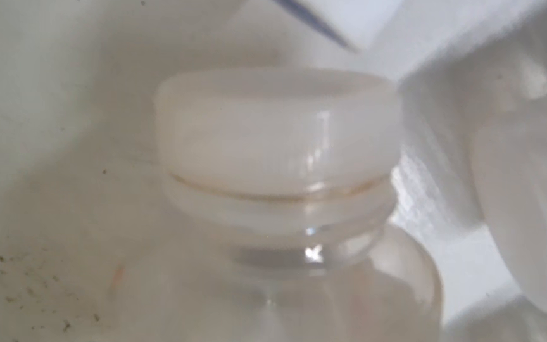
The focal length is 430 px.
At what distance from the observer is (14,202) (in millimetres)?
102

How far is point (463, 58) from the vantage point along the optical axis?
94mm

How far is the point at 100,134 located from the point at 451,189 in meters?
0.085

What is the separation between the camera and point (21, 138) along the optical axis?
96 millimetres

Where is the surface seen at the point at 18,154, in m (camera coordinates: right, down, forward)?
(-0.058, -0.004, 0.098)

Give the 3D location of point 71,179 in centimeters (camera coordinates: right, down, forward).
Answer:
(-4.7, 0.2, 10.0)

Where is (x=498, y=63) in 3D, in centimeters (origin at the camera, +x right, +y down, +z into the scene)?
(5.1, -2.3, 9.5)

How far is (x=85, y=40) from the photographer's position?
3.54 inches

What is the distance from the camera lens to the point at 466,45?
0.093 meters

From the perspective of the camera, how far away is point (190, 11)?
0.089 m

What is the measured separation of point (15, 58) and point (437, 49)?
0.091 m

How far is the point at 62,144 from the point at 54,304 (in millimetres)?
42

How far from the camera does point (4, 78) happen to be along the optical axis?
92mm

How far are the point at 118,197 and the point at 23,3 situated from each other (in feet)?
0.141

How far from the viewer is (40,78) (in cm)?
9.2

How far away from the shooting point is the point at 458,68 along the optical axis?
95 millimetres
